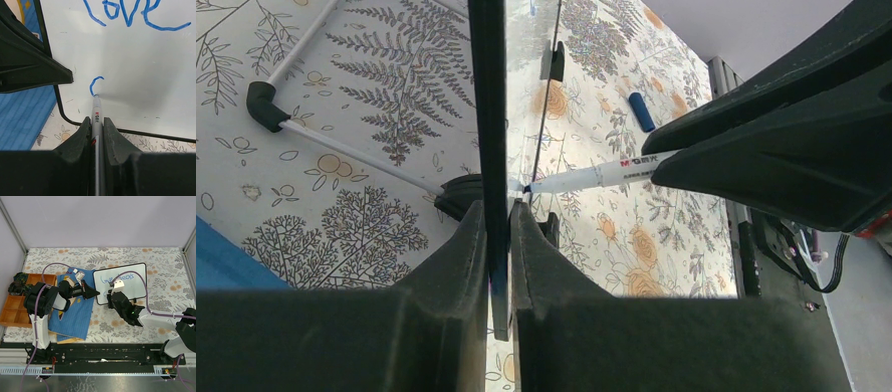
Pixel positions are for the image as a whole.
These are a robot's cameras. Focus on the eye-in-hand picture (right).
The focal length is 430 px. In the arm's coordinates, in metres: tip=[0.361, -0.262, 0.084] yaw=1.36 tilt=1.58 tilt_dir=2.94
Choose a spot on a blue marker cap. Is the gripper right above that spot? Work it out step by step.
Blue marker cap: pixel (642, 111)
Where the gripper would land: (409, 287)
Error right in the picture ≈ 0.211 m
Error up in the picture ≈ 0.234 m
Picture right, in the arm's axes = (cos(yaw), sin(yaw)) = (cos(1.36), sin(1.36)) = (0.209, 0.978)
Picture up, in the arm's axes = (-sin(yaw), cos(yaw)) = (-0.978, 0.209)
Move = error right × picture right + error up × picture up = 0.211 × (0.209, 0.978) + 0.234 × (-0.978, 0.209) = (-0.185, 0.255) m
Target = tip + move = (0.361, -0.262) + (-0.185, 0.255) = (0.176, -0.007) m
Length of the move = √((-0.185)² + 0.255²) = 0.315 m
Lined up (within 0.02 m)? 0.315 ≥ 0.02, so no
